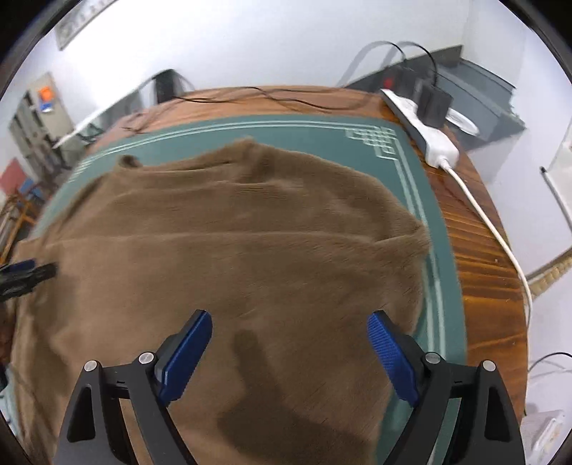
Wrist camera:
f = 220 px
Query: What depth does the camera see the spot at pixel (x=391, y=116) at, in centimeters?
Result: 32.8cm
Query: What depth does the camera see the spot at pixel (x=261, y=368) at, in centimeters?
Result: 12.2cm
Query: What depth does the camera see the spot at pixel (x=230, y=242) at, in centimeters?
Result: 16.8cm
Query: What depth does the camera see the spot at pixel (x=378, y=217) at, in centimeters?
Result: 16.5cm
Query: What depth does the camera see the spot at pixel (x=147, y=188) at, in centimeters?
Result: 21.6cm
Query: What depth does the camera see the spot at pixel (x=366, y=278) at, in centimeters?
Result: 14.6cm
